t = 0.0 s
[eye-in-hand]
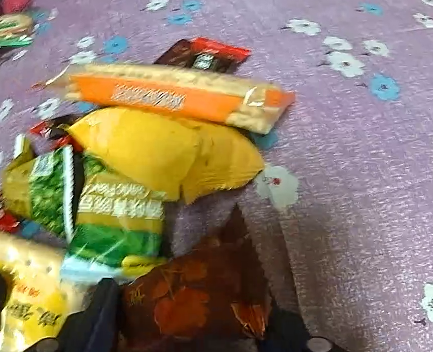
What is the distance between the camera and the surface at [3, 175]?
approximately 5.6 inches

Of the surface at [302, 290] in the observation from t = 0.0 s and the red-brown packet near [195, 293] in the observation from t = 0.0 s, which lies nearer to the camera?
the red-brown packet near [195, 293] in the observation from t = 0.0 s

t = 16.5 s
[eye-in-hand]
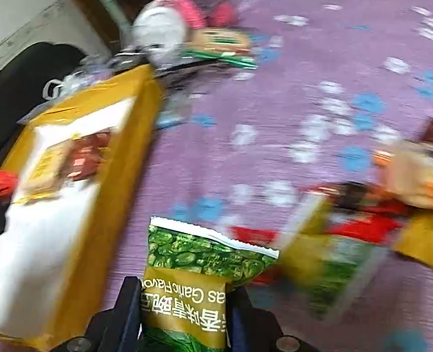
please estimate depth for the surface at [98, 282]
approximately 8.1 inches

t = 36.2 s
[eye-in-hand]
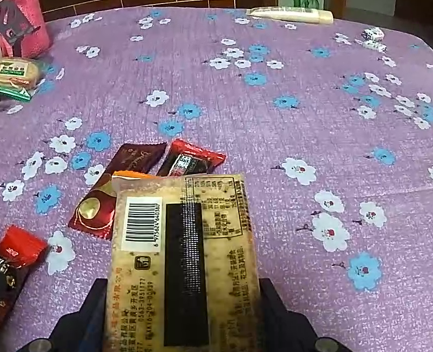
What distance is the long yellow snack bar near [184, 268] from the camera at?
approximately 4.3 inches

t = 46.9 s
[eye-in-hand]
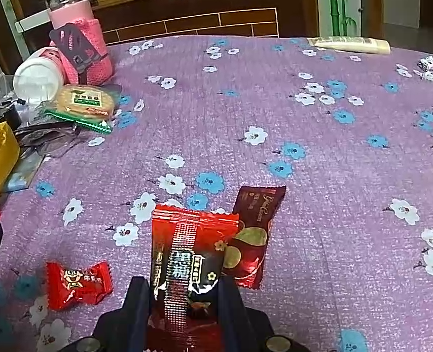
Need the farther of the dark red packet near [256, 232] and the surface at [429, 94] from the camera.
the surface at [429, 94]

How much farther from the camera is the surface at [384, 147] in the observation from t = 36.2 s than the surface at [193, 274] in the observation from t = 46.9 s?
4.1 inches

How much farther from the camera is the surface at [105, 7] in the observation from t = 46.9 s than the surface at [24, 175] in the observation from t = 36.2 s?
32.9 inches

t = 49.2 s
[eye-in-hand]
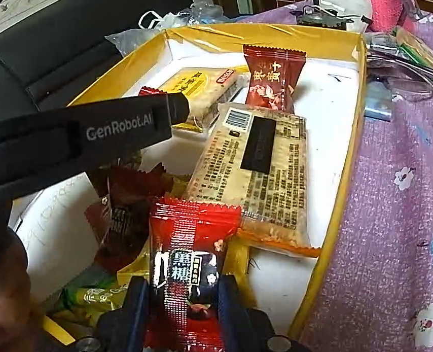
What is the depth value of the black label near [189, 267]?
approximately 4.7 inches

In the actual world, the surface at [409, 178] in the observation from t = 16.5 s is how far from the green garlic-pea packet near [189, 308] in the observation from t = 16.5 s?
approximately 4.7 inches

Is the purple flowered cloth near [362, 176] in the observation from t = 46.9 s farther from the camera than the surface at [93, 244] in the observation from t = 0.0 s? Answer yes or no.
yes

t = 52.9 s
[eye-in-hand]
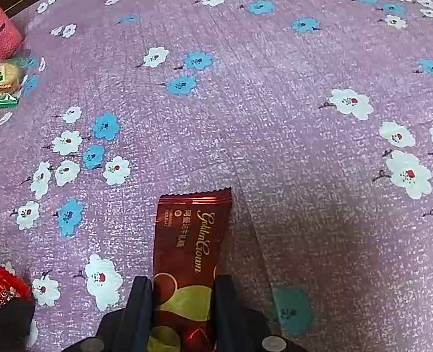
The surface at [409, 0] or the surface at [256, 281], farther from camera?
the surface at [409, 0]

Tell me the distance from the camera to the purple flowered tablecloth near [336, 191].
approximately 5.4 inches

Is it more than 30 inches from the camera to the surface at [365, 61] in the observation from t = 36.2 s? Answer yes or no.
no

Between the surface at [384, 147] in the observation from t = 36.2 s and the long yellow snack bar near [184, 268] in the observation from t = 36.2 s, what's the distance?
approximately 7.6 inches

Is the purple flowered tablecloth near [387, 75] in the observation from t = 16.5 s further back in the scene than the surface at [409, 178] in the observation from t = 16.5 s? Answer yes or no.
yes

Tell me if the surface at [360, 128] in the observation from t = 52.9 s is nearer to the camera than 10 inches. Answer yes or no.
yes

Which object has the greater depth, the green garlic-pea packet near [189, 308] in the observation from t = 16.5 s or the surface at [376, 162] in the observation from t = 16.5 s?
the surface at [376, 162] in the observation from t = 16.5 s

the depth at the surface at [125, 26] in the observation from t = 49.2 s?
approximately 43.2 inches

